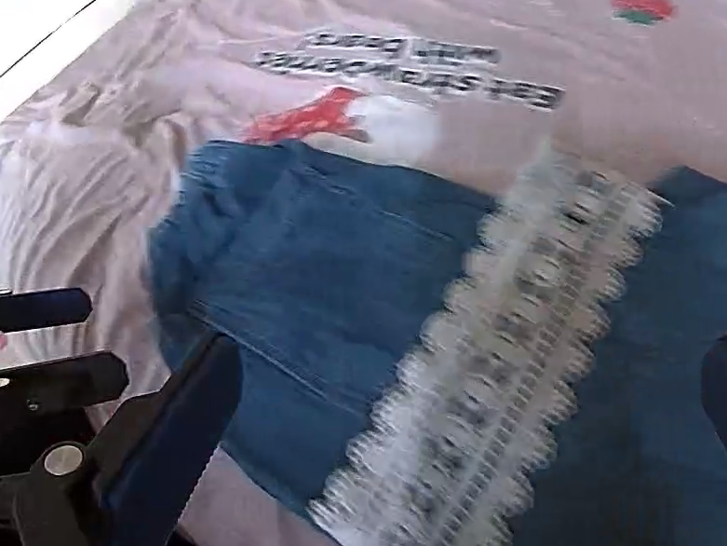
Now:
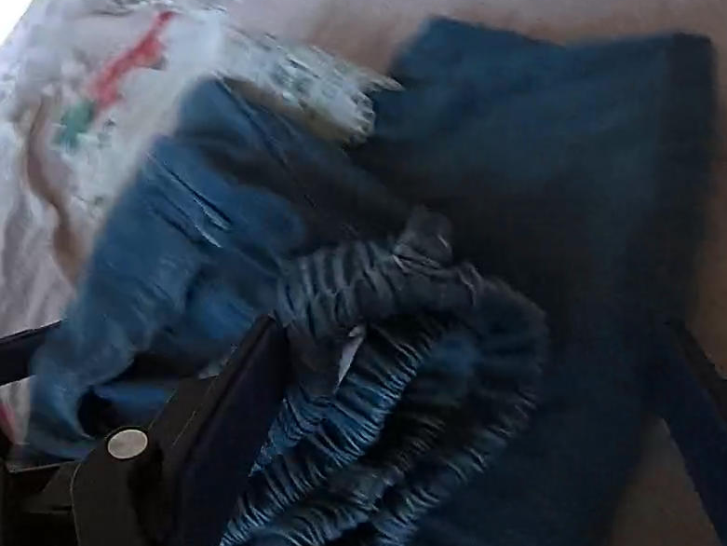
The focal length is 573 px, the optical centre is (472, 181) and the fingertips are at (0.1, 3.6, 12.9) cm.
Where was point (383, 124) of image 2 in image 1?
[665, 228]
